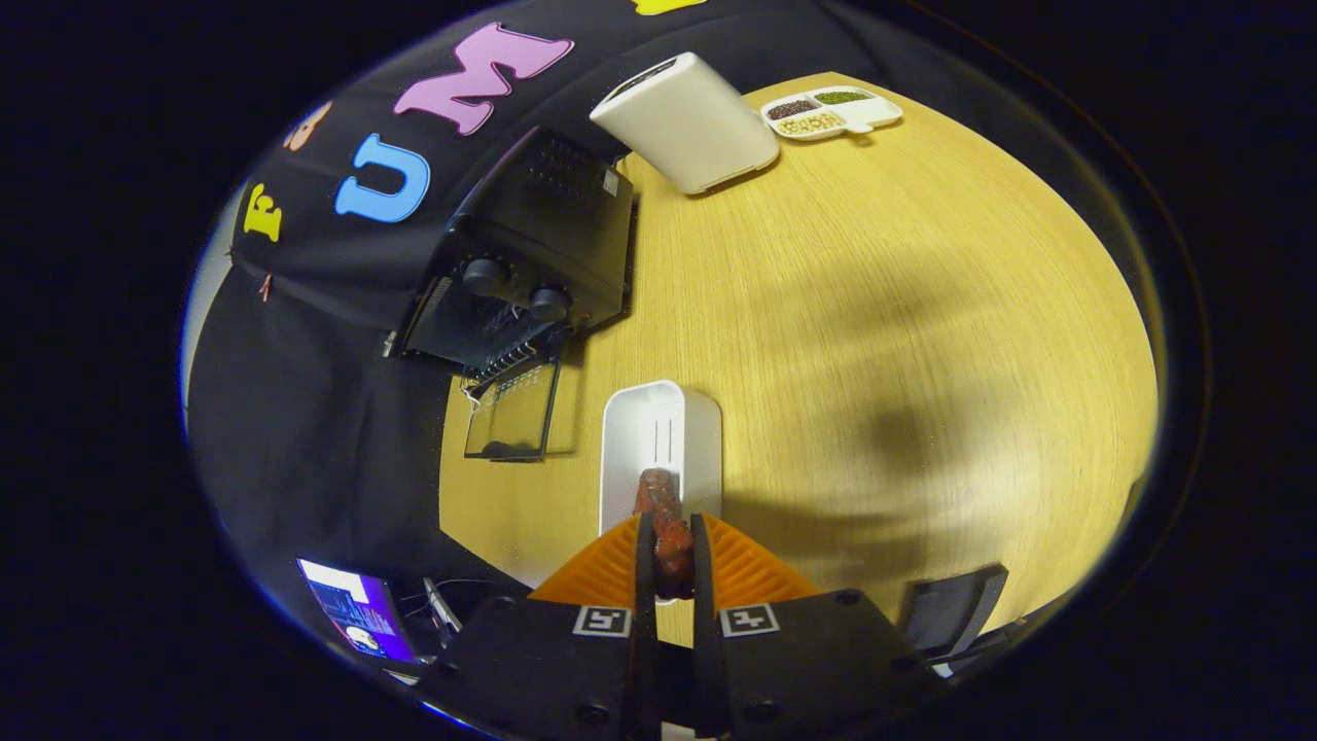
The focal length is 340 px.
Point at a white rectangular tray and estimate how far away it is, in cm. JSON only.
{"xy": [691, 432], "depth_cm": 19.6}
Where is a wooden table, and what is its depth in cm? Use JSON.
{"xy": [905, 309], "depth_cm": 16.4}
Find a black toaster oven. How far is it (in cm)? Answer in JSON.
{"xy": [545, 247], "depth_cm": 24.9}
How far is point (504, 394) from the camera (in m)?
0.49
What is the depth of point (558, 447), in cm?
36.0
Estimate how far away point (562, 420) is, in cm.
36.6
